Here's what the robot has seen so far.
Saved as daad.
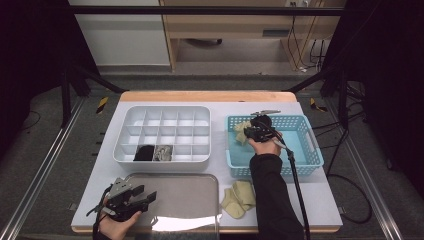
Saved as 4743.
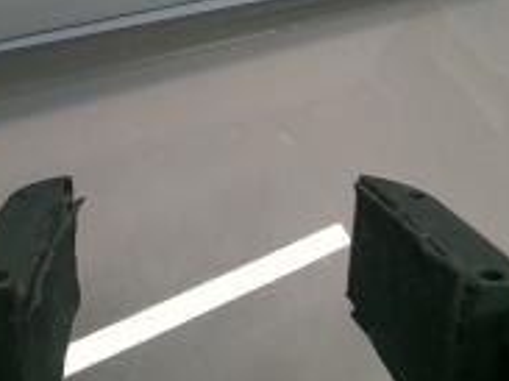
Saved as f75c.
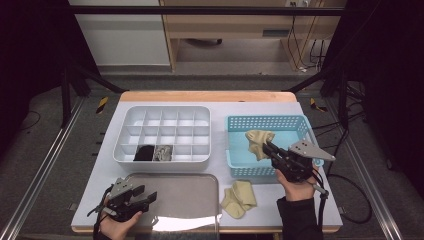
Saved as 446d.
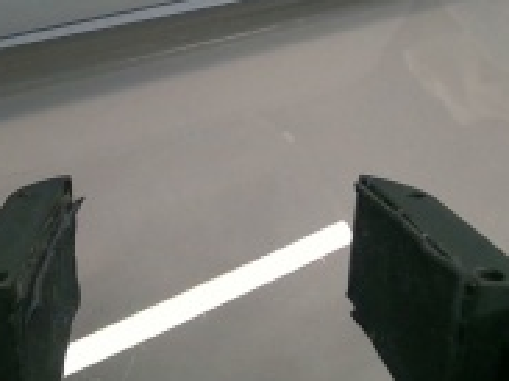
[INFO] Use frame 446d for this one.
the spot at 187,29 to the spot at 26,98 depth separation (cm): 3
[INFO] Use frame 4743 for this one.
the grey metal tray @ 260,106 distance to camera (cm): 16
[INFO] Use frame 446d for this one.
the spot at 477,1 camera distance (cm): 22
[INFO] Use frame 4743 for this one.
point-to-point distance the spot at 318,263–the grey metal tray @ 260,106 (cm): 5
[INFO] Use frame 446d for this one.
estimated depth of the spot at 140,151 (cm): 14
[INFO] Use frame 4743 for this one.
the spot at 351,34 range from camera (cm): 19
